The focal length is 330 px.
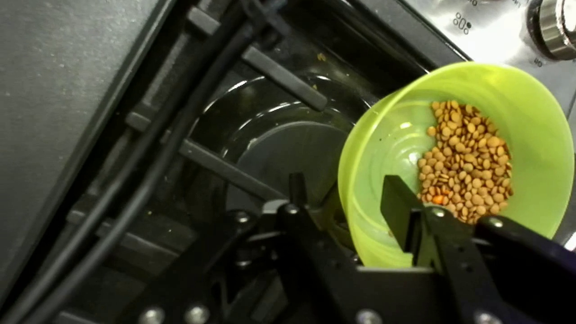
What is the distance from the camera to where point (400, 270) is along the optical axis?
0.097 meters

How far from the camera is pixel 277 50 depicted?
0.238m

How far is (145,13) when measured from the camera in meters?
0.165

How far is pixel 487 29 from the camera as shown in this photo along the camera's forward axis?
219 millimetres

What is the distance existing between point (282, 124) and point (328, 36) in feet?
0.244

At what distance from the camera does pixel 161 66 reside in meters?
0.184

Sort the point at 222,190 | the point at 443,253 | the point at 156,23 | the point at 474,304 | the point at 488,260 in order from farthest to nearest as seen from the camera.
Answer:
the point at 222,190 > the point at 156,23 > the point at 488,260 > the point at 443,253 > the point at 474,304

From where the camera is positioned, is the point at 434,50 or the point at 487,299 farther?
the point at 434,50

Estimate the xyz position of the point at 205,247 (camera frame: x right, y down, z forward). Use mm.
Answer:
(-26, 26, 101)

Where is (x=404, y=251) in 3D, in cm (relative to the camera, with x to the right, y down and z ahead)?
(5.0, 3.8, 14.2)

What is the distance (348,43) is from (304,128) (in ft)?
0.218

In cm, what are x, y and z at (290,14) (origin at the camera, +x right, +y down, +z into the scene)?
(0.1, -10.3, 22.9)

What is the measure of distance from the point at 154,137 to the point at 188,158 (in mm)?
21

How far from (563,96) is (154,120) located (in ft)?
0.931

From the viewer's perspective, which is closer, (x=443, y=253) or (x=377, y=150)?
(x=443, y=253)

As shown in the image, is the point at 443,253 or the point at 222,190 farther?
the point at 222,190

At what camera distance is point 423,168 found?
0.624 ft

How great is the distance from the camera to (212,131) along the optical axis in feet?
0.769

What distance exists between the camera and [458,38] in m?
0.213

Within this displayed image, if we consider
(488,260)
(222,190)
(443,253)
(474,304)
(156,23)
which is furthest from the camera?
(222,190)

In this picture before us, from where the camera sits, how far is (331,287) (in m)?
0.078

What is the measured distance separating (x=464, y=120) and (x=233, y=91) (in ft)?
0.481

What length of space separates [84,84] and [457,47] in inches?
8.69
